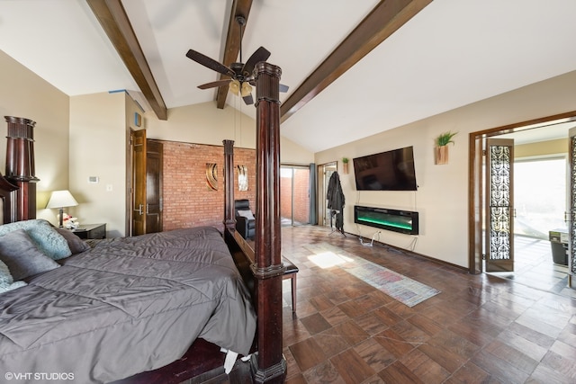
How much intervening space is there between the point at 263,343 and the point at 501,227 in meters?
3.84

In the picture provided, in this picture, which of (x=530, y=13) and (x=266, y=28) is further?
(x=266, y=28)

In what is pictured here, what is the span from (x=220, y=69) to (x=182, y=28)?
86 centimetres

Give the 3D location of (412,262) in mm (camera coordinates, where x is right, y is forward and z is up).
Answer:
(2107, 3455, -1187)

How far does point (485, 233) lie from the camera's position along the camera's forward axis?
3100 mm

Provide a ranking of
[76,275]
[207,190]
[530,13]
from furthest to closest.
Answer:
1. [207,190]
2. [530,13]
3. [76,275]

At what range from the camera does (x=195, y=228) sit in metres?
2.76

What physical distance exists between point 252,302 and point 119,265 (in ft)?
3.55

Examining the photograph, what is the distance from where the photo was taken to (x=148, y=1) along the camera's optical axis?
2025 millimetres

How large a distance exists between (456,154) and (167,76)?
4917mm

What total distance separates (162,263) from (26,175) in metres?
2.02

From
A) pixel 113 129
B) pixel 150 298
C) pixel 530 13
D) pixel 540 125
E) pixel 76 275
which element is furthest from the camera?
pixel 113 129

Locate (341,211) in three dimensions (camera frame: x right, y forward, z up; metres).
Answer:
(1.37, 5.22, -0.51)

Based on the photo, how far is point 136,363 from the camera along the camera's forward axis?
3.57 ft

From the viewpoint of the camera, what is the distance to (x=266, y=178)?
51.0 inches

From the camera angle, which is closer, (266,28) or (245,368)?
(245,368)

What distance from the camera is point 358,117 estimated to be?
4098mm

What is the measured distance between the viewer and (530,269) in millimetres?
3115

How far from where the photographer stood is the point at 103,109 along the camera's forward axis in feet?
11.2

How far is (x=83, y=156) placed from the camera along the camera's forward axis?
330 centimetres

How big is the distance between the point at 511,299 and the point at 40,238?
4.70 meters

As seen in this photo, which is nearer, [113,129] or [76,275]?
[76,275]

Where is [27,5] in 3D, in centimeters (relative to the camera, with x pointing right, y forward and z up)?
(-231, 181, 165)
